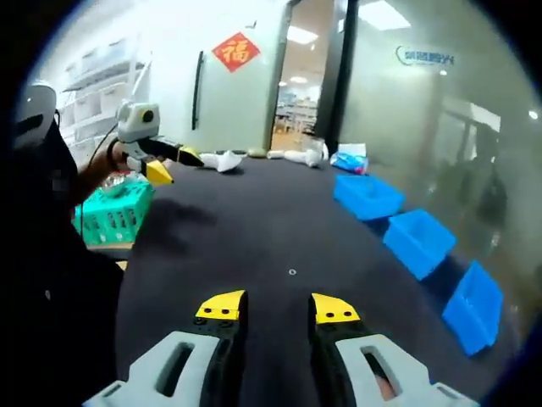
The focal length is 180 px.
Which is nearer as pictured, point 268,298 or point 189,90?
point 268,298

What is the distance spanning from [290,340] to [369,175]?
0.674 metres

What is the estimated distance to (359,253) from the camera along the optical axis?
258 mm

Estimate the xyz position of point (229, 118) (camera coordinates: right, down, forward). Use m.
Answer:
(-0.470, -0.850, 1.480)

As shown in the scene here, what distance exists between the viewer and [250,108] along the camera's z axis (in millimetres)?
1474

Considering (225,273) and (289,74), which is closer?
(225,273)

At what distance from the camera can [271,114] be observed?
1.551m

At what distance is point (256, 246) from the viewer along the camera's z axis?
0.247m

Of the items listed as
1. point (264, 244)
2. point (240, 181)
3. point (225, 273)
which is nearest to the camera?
point (225, 273)

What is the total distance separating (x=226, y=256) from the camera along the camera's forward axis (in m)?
0.221

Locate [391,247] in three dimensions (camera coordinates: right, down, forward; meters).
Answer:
(0.199, 0.067, 0.268)

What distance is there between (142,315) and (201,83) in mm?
1760

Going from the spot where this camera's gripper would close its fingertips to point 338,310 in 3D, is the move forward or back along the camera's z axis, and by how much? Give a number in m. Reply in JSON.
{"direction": "back", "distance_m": 0.047}

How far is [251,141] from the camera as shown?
65.21 inches

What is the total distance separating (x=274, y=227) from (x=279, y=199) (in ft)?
0.317

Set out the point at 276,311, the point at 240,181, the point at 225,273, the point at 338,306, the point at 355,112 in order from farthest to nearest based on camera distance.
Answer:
the point at 355,112, the point at 240,181, the point at 225,273, the point at 276,311, the point at 338,306

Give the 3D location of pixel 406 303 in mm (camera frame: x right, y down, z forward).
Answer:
(174, 130, 175)

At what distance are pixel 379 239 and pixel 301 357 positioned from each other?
254mm

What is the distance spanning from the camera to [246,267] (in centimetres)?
21.1

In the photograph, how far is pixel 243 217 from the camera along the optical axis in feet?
0.989

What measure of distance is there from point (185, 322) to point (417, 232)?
460 millimetres

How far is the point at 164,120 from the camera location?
51.08 inches

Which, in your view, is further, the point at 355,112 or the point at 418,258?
the point at 355,112

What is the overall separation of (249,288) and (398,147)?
625 millimetres

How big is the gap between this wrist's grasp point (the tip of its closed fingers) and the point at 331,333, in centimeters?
6.6

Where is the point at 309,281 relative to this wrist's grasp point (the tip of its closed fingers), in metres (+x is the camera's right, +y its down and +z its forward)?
(0.026, 0.034, 0.078)

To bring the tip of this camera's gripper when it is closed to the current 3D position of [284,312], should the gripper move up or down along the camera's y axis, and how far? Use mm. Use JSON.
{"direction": "down", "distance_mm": 53}
